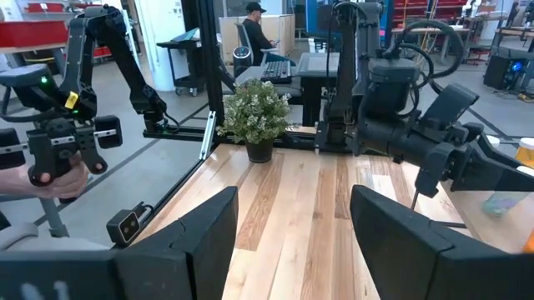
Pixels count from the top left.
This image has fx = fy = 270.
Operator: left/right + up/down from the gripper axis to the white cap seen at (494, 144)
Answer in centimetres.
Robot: Go 28.8 centimeters right and 6.2 centimeters down.
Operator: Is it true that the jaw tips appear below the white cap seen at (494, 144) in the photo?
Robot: Yes.
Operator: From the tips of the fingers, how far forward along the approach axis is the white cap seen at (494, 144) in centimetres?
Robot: The white cap seen at (494, 144): 24.2 centimeters.
